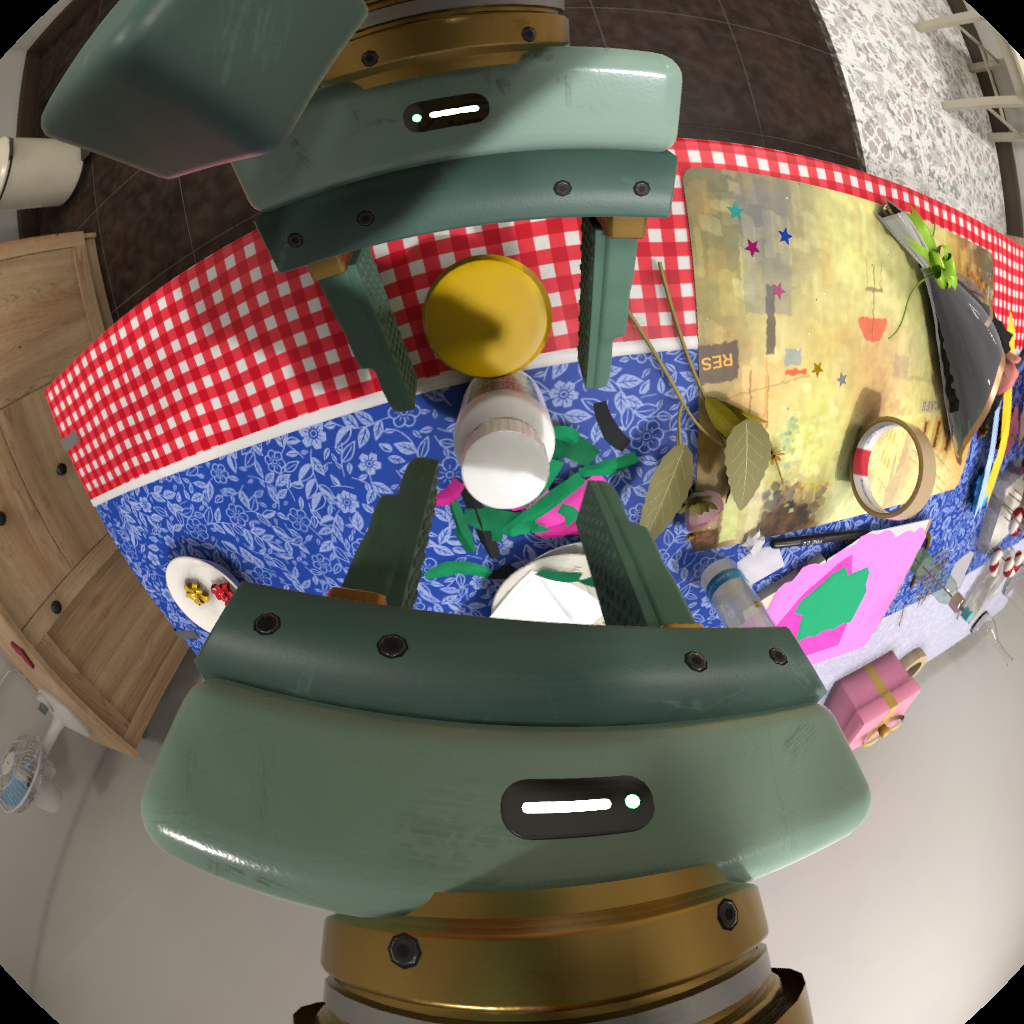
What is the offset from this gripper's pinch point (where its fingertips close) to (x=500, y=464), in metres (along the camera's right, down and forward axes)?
(-0.004, -0.013, 0.019)

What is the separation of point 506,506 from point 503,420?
38 millimetres

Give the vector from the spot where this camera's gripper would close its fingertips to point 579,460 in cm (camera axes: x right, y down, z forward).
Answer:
(4.7, -2.8, 12.9)

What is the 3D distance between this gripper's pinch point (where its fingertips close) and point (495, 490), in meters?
0.027

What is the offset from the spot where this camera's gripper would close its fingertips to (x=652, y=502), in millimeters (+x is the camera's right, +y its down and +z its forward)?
(92, 1, 106)

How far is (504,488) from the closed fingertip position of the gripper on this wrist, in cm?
2.6

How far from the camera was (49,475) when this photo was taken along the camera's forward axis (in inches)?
22.13

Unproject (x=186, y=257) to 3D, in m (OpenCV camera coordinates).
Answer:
(-0.902, -0.705, 0.731)

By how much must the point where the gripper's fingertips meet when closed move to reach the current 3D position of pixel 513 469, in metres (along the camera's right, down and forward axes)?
(0.001, -0.011, 0.021)

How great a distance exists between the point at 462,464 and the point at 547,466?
0.036 metres

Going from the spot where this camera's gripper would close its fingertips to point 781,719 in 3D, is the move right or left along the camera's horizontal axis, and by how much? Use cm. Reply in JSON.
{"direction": "right", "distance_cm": 4.5}

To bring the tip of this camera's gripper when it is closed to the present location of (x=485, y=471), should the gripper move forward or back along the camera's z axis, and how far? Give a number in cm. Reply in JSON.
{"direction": "forward", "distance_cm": 2.1}

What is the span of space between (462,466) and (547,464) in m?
0.036

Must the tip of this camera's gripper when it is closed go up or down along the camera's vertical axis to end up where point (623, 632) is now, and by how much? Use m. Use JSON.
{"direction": "down", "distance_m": 0.028}

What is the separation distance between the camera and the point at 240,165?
5.9cm

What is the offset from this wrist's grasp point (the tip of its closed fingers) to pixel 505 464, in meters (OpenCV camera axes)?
(-0.002, -0.013, 0.019)

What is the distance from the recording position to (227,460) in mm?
271

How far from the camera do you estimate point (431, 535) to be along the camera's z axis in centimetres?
31.3

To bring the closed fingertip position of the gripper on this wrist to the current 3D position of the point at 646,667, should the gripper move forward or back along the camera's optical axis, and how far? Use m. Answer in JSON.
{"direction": "back", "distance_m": 0.091}

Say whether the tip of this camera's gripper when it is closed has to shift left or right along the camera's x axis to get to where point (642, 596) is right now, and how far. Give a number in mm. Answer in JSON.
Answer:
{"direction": "right", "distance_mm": 33}
